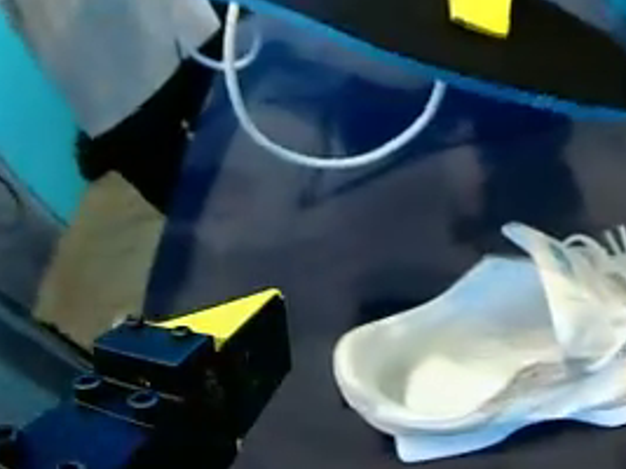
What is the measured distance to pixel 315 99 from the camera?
2.181 ft

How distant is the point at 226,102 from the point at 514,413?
660 millimetres

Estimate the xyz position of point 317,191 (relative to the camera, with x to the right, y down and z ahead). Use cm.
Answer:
(0.5, -4.8, 55.5)

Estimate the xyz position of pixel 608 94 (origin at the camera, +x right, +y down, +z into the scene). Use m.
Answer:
(0.100, -0.046, 0.142)

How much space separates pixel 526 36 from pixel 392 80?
18.38 inches

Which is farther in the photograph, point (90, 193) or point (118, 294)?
point (90, 193)

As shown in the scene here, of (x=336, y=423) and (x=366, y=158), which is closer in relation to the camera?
(x=336, y=423)

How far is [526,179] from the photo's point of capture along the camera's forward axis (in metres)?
0.43

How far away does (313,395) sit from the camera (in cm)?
41.9

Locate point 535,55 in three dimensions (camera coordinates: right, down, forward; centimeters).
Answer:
(7.6, -6.2, 15.0)

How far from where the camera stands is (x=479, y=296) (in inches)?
11.59

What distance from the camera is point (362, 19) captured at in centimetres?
15.2

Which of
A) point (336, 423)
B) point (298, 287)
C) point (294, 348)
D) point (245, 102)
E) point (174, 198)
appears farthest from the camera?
point (245, 102)

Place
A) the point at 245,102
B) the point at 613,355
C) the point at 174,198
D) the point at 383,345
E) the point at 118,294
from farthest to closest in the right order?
1. the point at 118,294
2. the point at 245,102
3. the point at 174,198
4. the point at 383,345
5. the point at 613,355

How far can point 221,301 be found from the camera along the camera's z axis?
531mm

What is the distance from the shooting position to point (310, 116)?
648 millimetres

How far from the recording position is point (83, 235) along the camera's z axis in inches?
91.58

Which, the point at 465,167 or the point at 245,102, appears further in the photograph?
the point at 245,102

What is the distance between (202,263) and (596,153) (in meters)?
0.45

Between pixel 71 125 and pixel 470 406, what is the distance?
2.75 metres

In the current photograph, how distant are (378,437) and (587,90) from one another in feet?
1.03

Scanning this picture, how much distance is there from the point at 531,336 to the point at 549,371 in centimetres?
5.2

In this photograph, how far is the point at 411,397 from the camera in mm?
312
